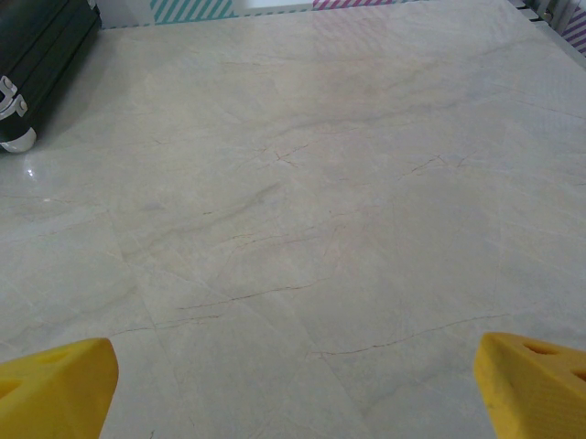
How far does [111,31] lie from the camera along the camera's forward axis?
36.7cm

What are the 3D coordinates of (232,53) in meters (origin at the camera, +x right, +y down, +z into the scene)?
(-0.051, -0.152, 0.324)

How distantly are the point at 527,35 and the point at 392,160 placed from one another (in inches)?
8.47

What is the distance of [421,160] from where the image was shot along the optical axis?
0.224 metres

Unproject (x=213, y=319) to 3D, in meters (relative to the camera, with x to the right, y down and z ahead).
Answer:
(-0.035, 0.046, 0.166)

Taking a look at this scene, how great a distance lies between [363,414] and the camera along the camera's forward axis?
0.139 meters

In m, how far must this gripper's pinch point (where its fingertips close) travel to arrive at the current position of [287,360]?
0.065

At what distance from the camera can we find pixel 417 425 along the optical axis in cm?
13.5

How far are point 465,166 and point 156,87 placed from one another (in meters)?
0.243

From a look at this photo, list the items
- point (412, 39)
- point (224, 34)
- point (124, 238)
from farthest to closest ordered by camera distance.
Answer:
1. point (224, 34)
2. point (412, 39)
3. point (124, 238)

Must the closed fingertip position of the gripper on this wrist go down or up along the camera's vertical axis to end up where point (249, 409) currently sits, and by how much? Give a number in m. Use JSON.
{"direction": "down", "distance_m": 0.040}

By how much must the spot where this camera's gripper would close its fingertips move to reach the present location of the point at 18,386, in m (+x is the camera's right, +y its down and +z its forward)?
(-0.054, -0.003, -0.023)

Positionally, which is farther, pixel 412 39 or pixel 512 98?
pixel 412 39

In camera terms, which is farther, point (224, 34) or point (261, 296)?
point (224, 34)

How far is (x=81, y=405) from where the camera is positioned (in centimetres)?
8.1

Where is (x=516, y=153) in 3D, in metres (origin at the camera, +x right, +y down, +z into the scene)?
(0.143, -0.043, 0.224)

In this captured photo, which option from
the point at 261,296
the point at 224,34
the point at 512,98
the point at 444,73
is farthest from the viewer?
the point at 224,34

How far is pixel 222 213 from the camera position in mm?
206

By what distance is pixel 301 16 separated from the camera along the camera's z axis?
14.33 inches

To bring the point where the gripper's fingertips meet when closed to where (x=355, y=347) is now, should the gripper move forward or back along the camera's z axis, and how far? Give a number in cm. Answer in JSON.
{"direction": "forward", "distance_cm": 6.2}

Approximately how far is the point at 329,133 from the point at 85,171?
16.4cm

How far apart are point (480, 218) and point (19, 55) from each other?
30.8 cm

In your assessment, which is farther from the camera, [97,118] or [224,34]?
[224,34]

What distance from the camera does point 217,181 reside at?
0.729 ft

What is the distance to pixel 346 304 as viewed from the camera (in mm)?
168

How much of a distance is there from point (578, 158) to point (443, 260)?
0.399ft

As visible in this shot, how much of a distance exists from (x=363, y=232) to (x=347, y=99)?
4.90 inches
